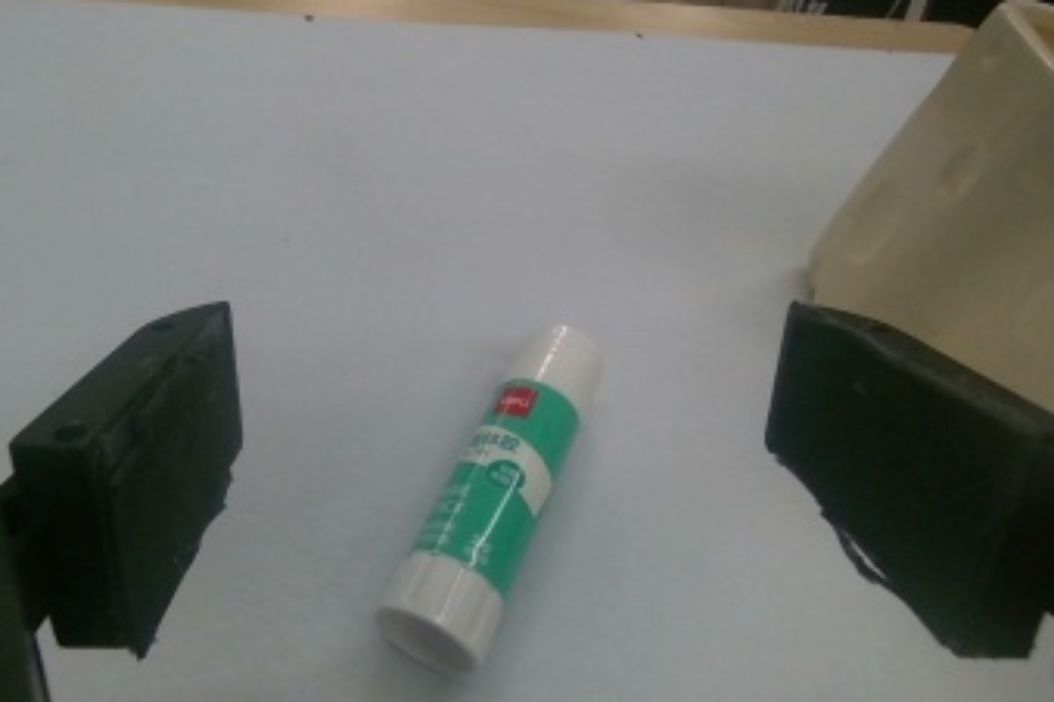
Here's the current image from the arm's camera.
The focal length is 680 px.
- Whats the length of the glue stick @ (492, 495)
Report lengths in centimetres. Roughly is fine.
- 10 centimetres end to end.
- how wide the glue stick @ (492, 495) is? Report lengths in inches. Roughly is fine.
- roughly 1 inch
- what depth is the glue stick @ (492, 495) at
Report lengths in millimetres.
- It's roughly 157 millimetres from the lens.
